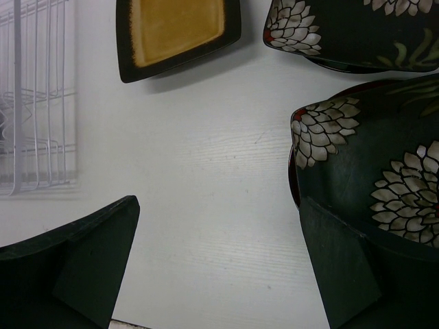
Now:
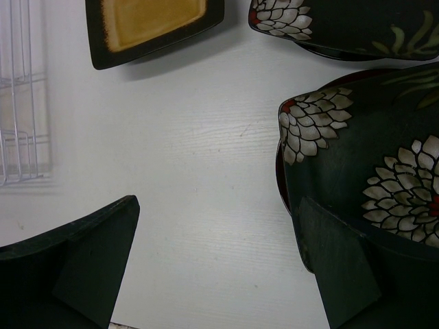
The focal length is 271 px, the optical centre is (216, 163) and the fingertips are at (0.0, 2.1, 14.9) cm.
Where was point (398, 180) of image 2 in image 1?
[404, 183]
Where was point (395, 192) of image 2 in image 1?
[402, 194]
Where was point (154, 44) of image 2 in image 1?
[176, 60]
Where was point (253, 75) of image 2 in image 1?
[267, 87]
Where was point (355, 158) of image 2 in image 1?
[363, 163]
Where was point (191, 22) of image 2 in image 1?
[211, 41]
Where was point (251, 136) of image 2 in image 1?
[265, 143]
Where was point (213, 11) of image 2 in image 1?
[231, 30]
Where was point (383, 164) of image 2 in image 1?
[390, 168]
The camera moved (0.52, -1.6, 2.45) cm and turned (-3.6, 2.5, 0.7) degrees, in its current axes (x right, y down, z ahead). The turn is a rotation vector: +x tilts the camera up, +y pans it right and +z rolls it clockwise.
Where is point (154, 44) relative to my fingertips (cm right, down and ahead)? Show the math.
In image 1: (176, 60)
Lens distortion: small
Corrected for the turn = (176, 60) rotated by (3.6, -2.5, -0.7) degrees = (161, 40)
Shift in x = 161 − 154 = 7 px, too small to triangulate
Estimated depth ≈ 33.2 cm
Right of the camera = (x − centre x) × depth / focal length = (154 − 216) × 33.2 / 271 = -7.6 cm
Down from the camera = (y − centre y) × depth / focal length = (44 − 163) × 33.2 / 271 = -14.6 cm
From the fingertips = (right, down, depth) − fingertips = (-7.6, -14.6, 33.2) − (0.0, 2.1, 14.9) = (-7.6, -16.7, 18.3) cm
Between the fingers? no
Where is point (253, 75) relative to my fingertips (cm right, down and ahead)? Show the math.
In image 1: (267, 87)
Lens distortion: small
Corrected for the turn = (267, 87) rotated by (3.6, -2.5, -0.7) degrees = (255, 68)
Shift in y = 68 − 75 = -7 px, too small to triangulate
Estimated depth ≈ 33.9 cm
Right of the camera = (x − centre x) × depth / focal length = (253 − 216) × 33.9 / 271 = 4.6 cm
Down from the camera = (y − centre y) × depth / focal length = (75 − 163) × 33.9 / 271 = -11.0 cm
From the fingertips = (right, down, depth) − fingertips = (4.6, -11.0, 33.9) − (0.0, 2.1, 14.9) = (4.6, -13.1, 19.0) cm
Between the fingers? no
